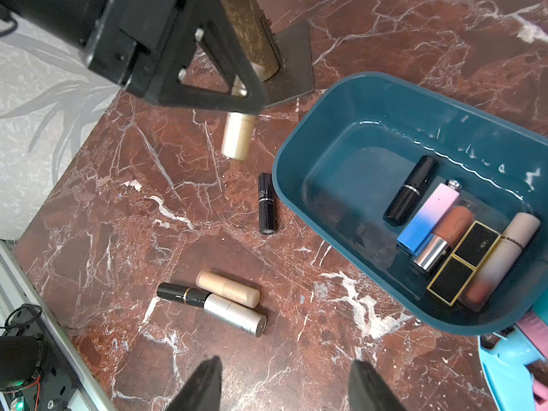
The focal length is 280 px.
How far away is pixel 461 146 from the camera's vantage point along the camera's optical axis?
10.94 inches

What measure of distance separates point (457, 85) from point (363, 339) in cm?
29.0

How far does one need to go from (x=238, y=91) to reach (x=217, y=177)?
0.234m

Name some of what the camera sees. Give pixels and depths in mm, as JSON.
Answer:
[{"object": "black lipstick", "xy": [266, 203], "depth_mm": 352}, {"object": "beige-gold lipstick", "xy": [236, 136], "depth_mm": 211}, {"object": "teal storage box", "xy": [346, 148], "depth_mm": 349}]

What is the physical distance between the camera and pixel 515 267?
9.23 inches

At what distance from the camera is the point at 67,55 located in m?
0.597

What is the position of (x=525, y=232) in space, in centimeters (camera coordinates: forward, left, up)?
(23.2, -21.7, -2.2)

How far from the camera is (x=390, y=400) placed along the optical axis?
7.0cm

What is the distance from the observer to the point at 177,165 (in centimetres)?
46.8

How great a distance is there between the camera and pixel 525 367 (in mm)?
216

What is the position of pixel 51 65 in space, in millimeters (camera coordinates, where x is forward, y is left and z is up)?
(583, 447, 262)

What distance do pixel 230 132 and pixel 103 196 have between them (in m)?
0.414

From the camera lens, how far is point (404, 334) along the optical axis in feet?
0.848

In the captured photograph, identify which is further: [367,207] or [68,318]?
[68,318]

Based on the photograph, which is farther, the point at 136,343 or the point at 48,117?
the point at 48,117

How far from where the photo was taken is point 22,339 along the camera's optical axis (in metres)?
0.409

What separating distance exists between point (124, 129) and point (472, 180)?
589 mm

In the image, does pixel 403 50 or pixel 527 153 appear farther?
pixel 403 50
